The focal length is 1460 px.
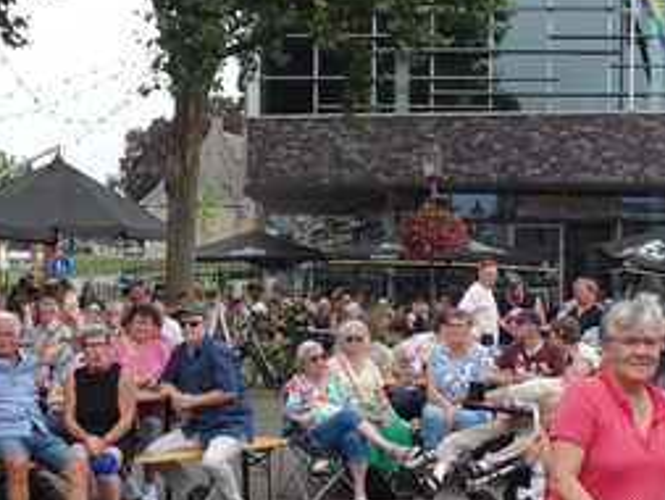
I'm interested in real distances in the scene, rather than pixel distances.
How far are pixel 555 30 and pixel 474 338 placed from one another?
22.0 metres

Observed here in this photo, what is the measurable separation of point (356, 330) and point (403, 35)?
10.4 meters

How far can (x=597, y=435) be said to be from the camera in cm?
447

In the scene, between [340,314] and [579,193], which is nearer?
[340,314]

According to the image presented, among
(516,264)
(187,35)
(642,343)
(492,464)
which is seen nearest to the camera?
(642,343)

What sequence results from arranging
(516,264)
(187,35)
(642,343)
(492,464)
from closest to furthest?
(642,343) → (492,464) → (187,35) → (516,264)

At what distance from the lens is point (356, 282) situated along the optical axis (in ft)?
116

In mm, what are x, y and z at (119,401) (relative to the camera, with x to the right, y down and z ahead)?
(-1395, 1006, 9823)

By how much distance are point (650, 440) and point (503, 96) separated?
97.0ft

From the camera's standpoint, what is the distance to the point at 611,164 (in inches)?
1280

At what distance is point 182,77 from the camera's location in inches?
780

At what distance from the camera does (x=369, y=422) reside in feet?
37.5

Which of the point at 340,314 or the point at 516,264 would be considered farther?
the point at 516,264

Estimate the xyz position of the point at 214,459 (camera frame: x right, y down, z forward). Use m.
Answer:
(-0.81, 1.45, 10.22)

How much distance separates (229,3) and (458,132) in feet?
50.1

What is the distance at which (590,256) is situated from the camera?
109ft

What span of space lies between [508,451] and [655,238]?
12477 millimetres

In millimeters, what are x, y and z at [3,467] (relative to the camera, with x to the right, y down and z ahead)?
(-2018, 1349, 9233)

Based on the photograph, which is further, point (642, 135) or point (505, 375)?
point (642, 135)

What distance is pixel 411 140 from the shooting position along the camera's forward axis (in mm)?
33711

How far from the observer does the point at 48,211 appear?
22.0 metres

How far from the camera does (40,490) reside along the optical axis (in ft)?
32.7

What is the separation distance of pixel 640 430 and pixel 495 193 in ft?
98.9
